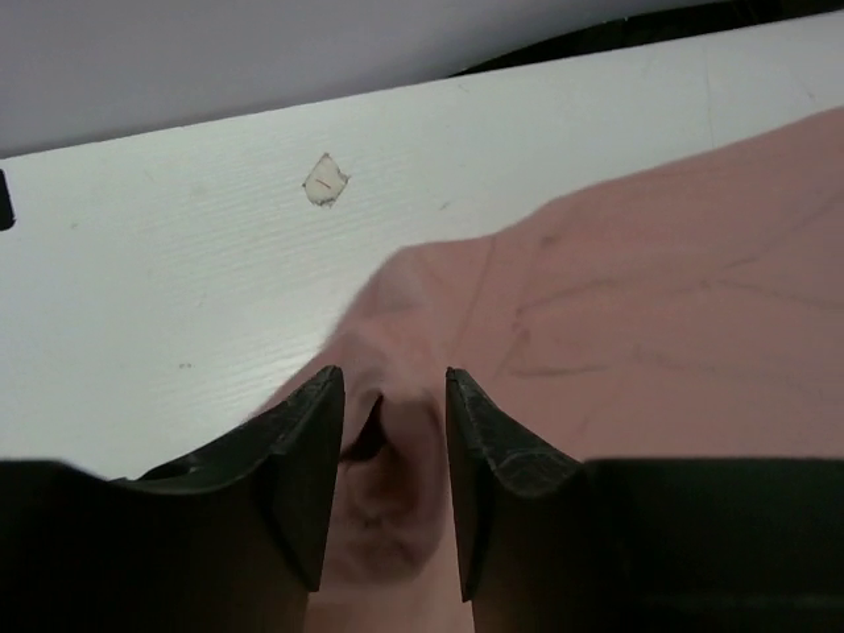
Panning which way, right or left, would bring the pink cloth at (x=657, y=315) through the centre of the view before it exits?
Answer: right
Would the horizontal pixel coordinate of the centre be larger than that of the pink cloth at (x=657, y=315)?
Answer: no
